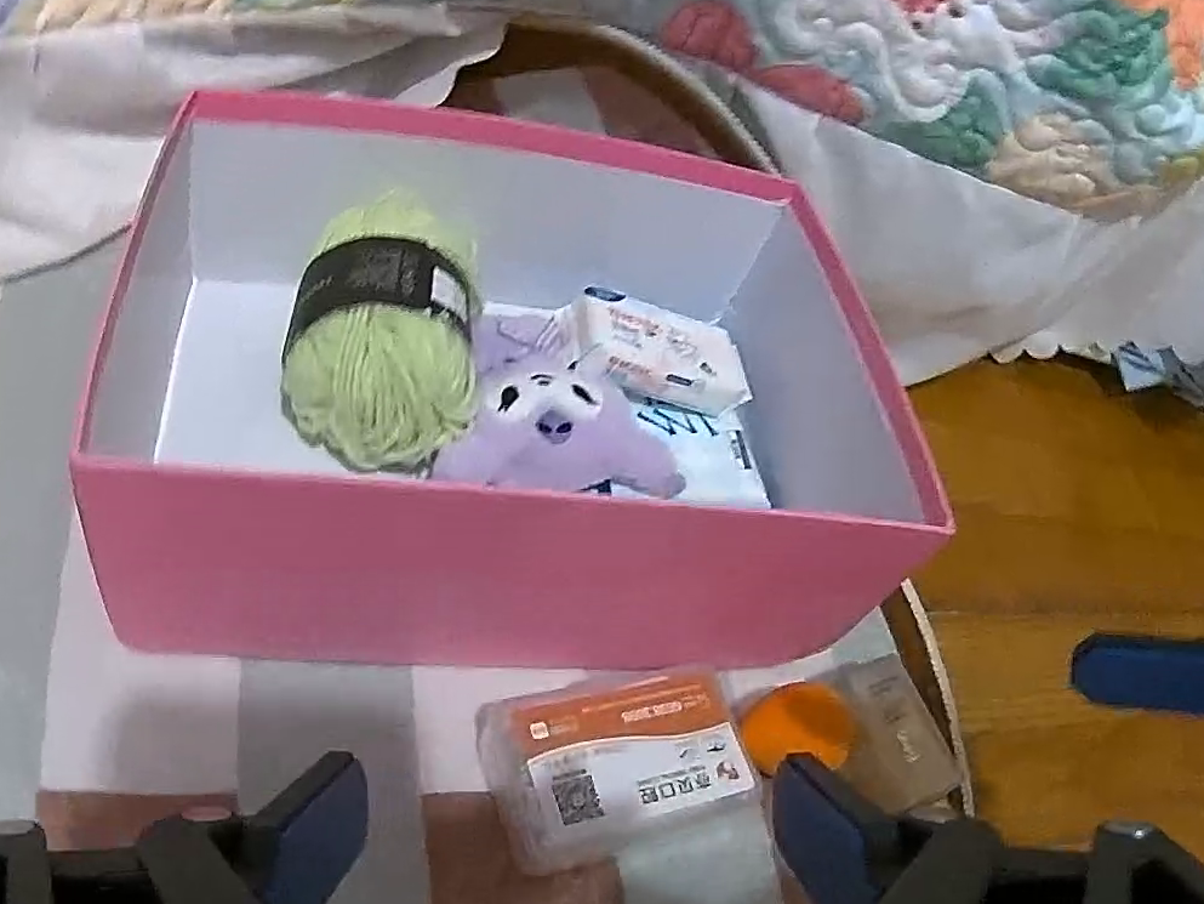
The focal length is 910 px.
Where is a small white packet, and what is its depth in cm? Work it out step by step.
Location: (656, 354)
Endpoints: (560, 320), (748, 386)
Size in the image = √((748 − 560)² + (386 − 320)²) = 199 px
Actual size ≈ 9.0 cm
Distance from the camera = focal length × actual size / size in the image = 910 × 9.0 / 199 = 41.2 cm
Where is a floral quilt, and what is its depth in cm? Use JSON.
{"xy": [1080, 9], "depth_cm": 29.6}
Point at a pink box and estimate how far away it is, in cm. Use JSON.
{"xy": [232, 535], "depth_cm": 24.3}
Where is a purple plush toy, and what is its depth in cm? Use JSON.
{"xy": [548, 425], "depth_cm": 36.1}
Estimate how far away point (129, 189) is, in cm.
38.1
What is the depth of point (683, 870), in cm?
31.5
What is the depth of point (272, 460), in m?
0.359
